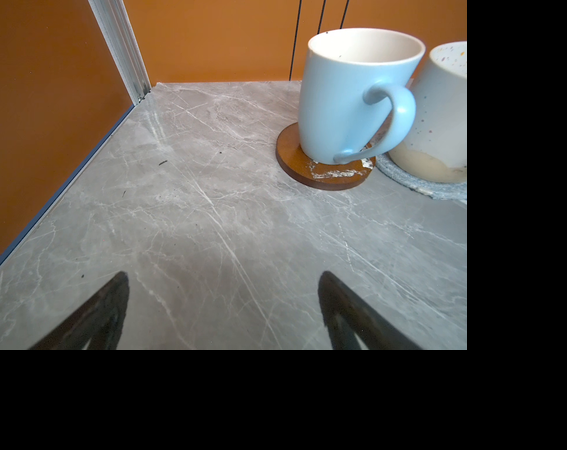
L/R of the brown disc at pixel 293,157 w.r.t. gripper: Right
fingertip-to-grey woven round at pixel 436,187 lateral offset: 213 mm to the right
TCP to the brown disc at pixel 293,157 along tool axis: 150 mm
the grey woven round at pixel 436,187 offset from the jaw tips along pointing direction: 104 mm
